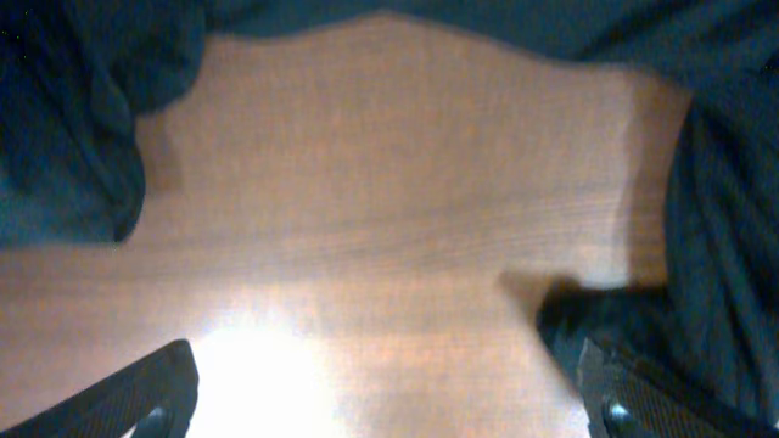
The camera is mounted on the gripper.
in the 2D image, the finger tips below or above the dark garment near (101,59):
below
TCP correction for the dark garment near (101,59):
0.21 m to the left / 0.05 m up
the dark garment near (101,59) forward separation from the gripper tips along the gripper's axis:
0.24 m
